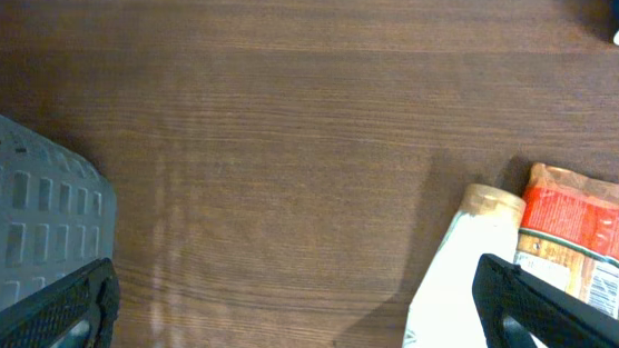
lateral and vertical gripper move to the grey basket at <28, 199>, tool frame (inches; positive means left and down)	(+7.4, +2.7)
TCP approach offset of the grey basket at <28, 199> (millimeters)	137
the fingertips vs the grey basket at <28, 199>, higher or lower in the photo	lower
